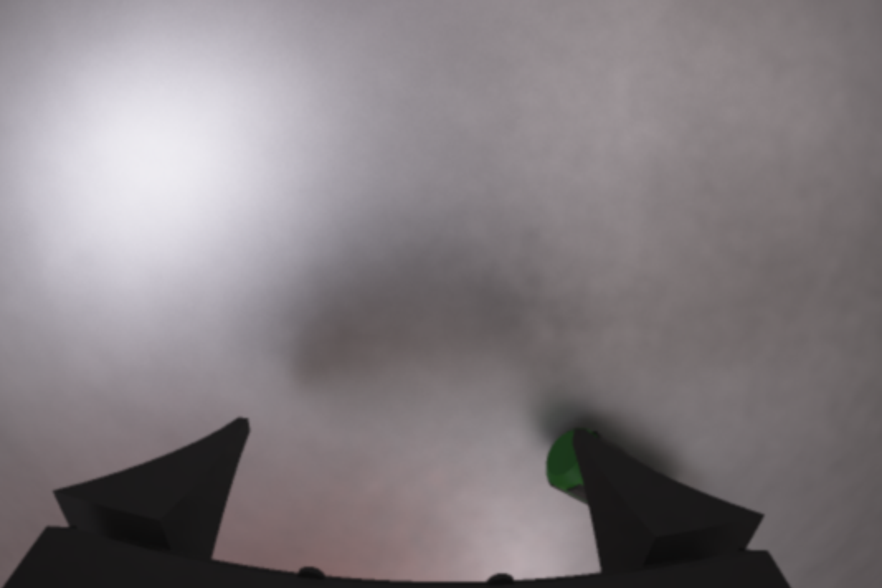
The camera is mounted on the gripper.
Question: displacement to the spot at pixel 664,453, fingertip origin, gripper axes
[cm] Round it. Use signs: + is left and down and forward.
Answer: -10, 4, 3

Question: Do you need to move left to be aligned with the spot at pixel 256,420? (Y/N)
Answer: Y

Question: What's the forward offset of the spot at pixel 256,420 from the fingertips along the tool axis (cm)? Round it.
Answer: 2

